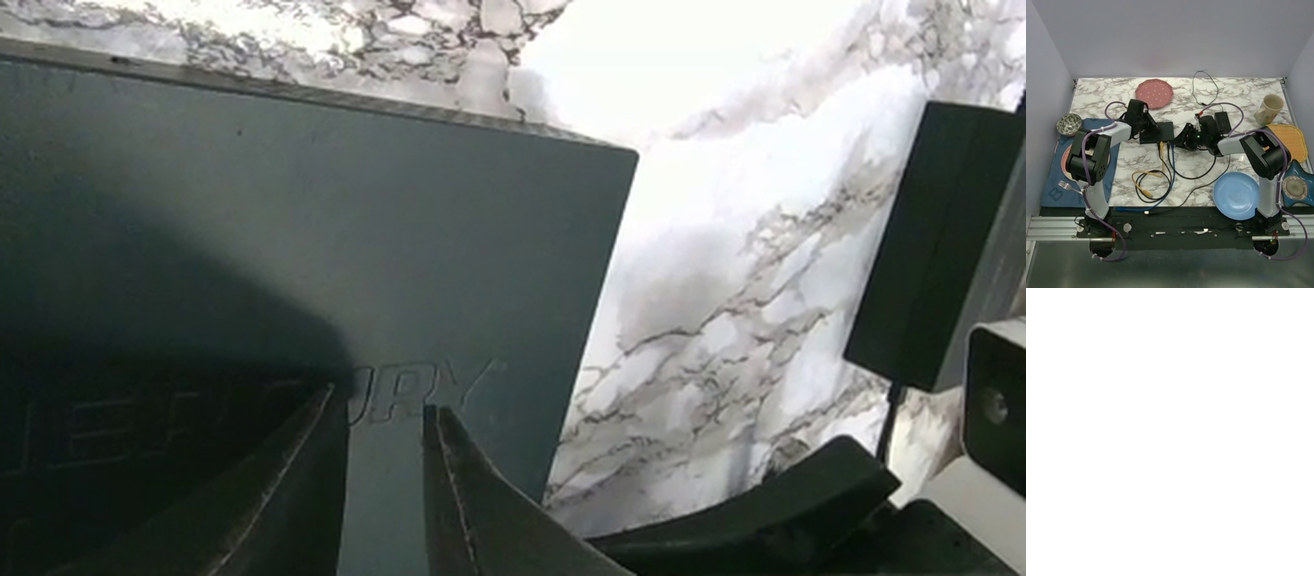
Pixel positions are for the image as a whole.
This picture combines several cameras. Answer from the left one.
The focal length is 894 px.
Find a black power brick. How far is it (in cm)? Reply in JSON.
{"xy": [965, 238], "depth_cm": 31.9}
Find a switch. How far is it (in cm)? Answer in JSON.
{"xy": [127, 254], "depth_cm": 11.7}
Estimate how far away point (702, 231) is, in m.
0.256
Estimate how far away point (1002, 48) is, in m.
0.354
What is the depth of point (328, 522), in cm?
14.6
